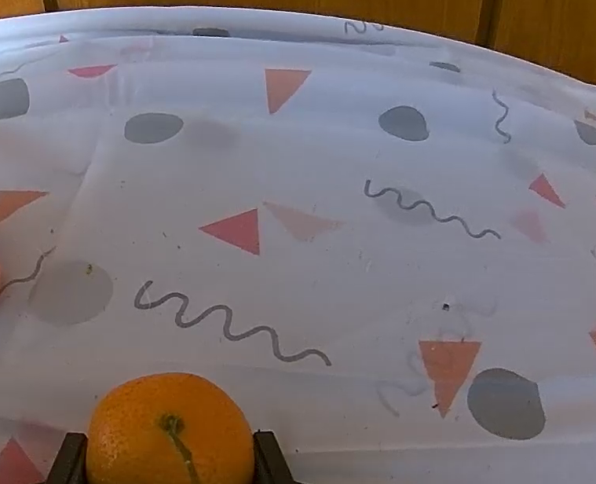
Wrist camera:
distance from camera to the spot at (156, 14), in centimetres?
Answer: 35.5cm.
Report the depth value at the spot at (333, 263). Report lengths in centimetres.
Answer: 18.3cm.
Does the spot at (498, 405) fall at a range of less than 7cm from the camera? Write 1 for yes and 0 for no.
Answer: 0
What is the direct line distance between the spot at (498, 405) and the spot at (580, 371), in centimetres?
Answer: 4.8cm.
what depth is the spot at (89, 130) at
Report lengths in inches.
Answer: 9.2in.
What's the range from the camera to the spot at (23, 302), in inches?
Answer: 5.7in.
